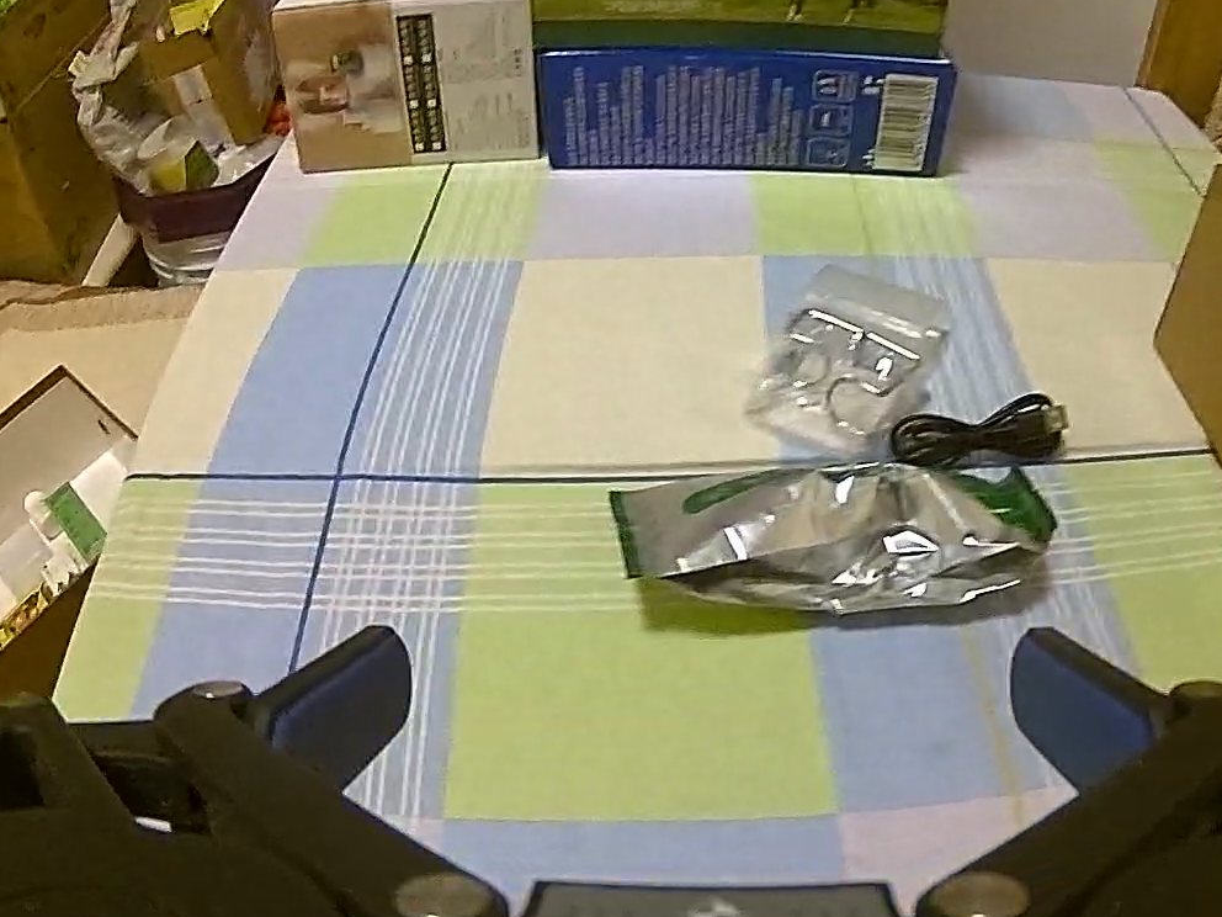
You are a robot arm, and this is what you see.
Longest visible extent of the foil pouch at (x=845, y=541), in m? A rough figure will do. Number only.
0.18
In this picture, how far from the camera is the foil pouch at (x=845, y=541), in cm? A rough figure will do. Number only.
37
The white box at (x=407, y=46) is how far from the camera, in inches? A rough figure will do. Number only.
22
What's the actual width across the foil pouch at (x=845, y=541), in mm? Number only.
61
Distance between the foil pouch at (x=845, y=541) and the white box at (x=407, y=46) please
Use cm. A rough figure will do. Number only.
43
